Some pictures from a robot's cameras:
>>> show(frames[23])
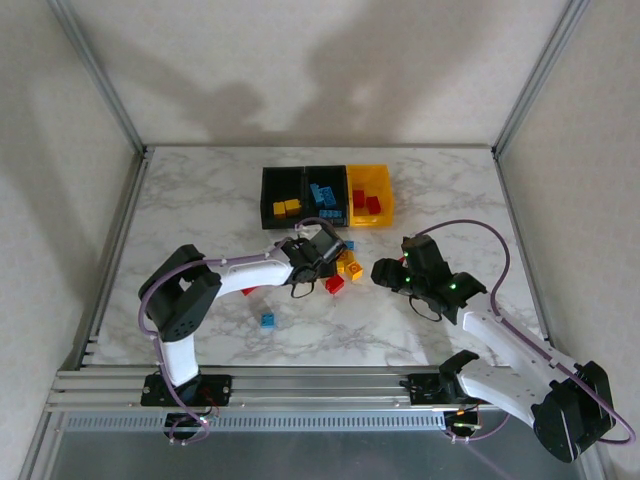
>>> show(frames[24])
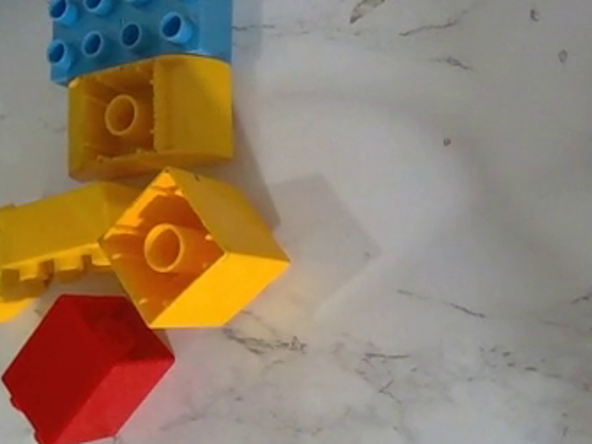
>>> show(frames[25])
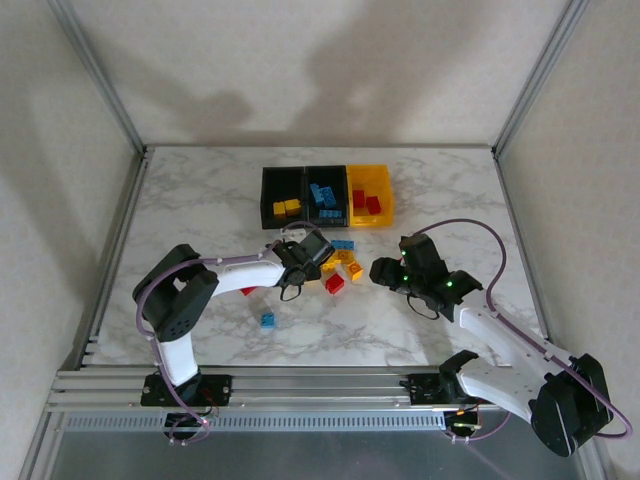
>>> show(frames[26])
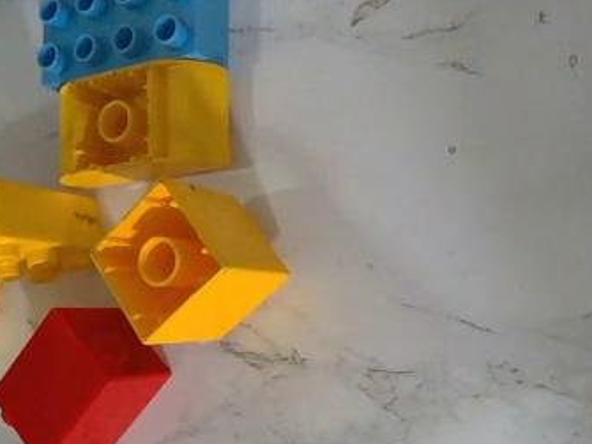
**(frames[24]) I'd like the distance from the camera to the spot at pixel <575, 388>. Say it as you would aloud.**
Seven inches

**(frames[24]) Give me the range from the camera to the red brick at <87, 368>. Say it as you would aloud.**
Eight inches

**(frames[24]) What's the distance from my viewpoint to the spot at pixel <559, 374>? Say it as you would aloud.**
Seven inches

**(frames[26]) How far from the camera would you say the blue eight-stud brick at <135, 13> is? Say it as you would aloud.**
Nine inches

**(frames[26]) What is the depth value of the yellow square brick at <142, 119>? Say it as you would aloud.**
Nine inches

